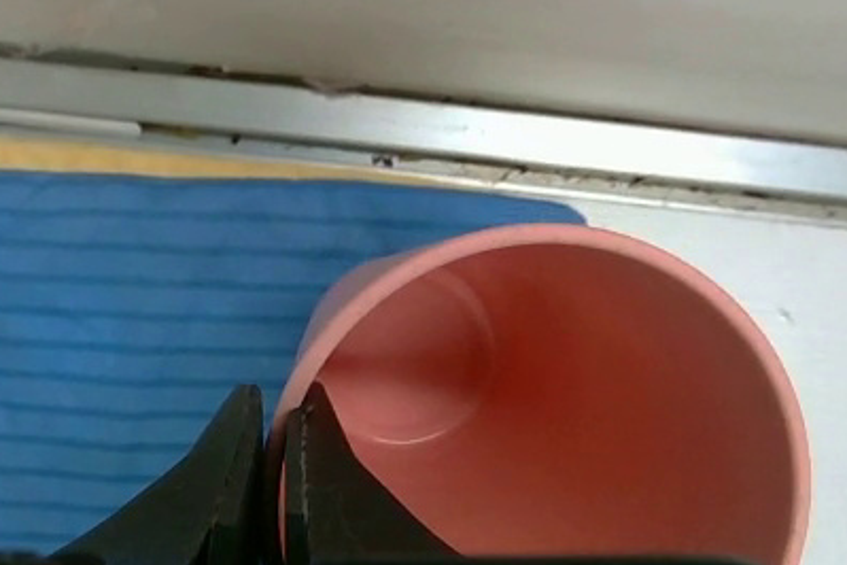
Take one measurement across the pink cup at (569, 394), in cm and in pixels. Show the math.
Real span ≈ 8.6 cm
Opposite edges: (296, 368), (801, 417)
Span in pixels = √((801 − 296)² + (417 − 368)²) = 507 px
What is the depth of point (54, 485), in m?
0.290
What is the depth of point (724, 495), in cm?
15.4
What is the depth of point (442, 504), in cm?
21.3
